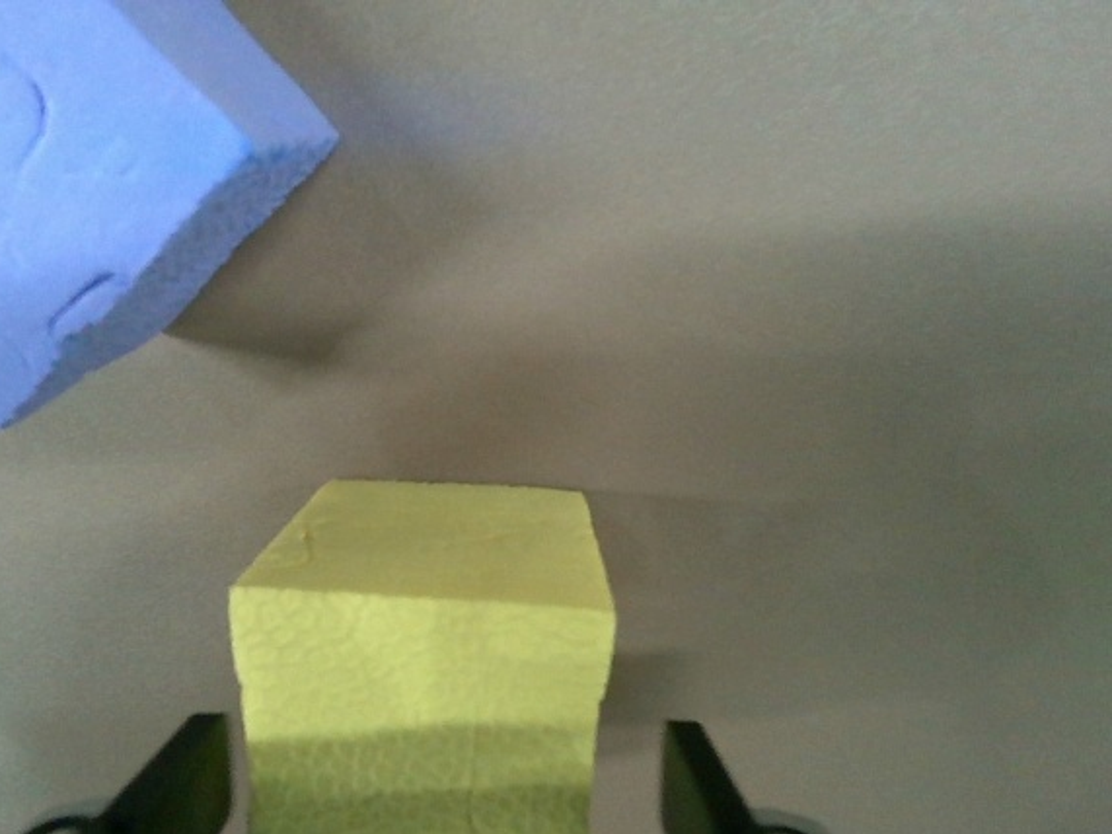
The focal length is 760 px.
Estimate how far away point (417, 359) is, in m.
0.158
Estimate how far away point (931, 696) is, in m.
0.191
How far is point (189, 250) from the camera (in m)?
0.108
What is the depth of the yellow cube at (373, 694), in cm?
11.6
